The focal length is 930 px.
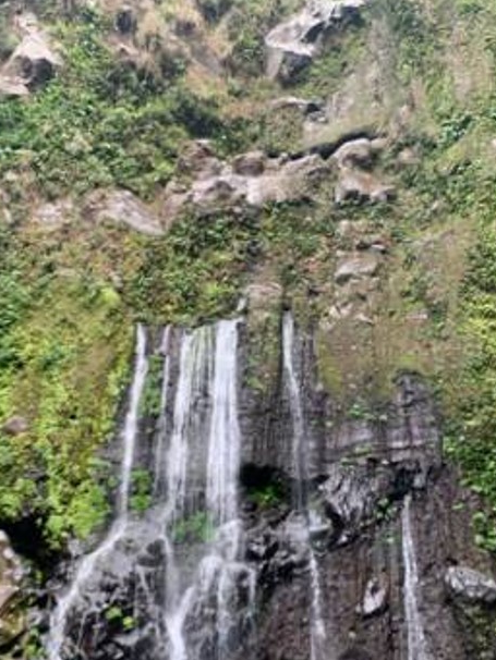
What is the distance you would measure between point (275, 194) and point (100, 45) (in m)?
7.78

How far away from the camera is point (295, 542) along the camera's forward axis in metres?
15.9

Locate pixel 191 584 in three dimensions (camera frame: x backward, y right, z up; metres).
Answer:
(-15.32, -0.94, -4.21)

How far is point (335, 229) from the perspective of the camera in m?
22.7

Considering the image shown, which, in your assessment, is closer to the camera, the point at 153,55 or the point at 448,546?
the point at 448,546

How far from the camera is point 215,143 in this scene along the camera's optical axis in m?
25.9

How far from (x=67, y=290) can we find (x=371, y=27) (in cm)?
1410

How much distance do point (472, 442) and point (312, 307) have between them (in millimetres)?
5207

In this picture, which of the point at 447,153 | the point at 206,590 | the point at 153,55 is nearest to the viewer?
the point at 206,590

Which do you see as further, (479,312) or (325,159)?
(325,159)

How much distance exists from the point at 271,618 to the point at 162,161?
1364 centimetres

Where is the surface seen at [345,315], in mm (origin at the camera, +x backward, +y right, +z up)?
(-20200, 2089, 315)

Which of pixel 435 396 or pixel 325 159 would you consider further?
pixel 325 159

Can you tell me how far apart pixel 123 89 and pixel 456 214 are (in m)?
10.4

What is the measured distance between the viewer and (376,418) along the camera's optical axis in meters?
17.5

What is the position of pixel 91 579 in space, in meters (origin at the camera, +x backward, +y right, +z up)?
(-15.08, -2.56, -4.08)

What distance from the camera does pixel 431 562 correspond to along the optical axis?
15.4 m

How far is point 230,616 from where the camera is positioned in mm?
14923

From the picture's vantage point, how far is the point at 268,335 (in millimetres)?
19396

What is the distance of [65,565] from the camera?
50.6 feet

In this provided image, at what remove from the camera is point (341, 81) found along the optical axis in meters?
27.7

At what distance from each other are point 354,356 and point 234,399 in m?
2.71

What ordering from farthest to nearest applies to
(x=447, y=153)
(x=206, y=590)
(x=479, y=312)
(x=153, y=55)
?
(x=153, y=55)
(x=447, y=153)
(x=479, y=312)
(x=206, y=590)
